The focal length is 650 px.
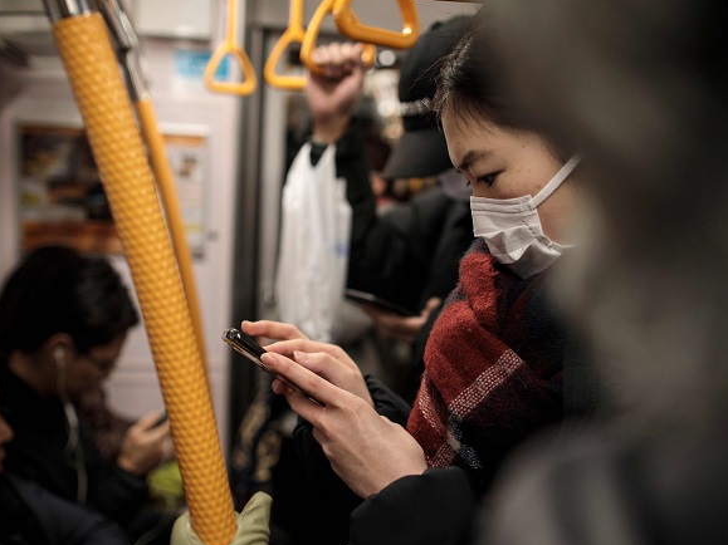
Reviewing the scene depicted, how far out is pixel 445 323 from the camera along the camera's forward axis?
78cm

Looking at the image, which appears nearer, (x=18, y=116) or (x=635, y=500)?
(x=635, y=500)

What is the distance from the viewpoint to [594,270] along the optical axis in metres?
0.37

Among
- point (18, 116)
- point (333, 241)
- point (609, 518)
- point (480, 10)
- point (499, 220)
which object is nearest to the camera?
point (609, 518)

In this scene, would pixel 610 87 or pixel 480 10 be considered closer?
pixel 610 87

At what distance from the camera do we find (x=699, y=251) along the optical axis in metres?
0.32

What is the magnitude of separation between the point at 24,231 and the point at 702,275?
247 cm

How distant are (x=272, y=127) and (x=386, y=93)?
27.7 inches

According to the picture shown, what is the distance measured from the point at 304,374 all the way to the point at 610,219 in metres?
0.41

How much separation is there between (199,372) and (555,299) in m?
0.37

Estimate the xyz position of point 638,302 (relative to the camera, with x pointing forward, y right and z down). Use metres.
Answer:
(0.35, 0.15, 0.02)

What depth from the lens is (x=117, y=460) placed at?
1.89 meters

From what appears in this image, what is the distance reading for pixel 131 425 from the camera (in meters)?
2.25

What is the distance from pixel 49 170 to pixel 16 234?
26 cm

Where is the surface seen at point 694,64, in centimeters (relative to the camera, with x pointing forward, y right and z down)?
(31, 15, -10)

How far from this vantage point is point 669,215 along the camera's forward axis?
0.32m

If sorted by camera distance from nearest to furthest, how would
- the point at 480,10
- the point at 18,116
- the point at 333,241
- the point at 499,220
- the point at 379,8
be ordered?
the point at 480,10
the point at 499,220
the point at 379,8
the point at 333,241
the point at 18,116

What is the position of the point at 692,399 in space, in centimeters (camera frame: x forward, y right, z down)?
(32, 16, 6)

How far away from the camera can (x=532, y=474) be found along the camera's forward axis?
1.17ft

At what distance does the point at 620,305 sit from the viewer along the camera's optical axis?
1.18 feet

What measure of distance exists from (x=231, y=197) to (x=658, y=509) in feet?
7.47

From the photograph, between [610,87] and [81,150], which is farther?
[81,150]

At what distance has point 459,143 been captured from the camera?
73cm
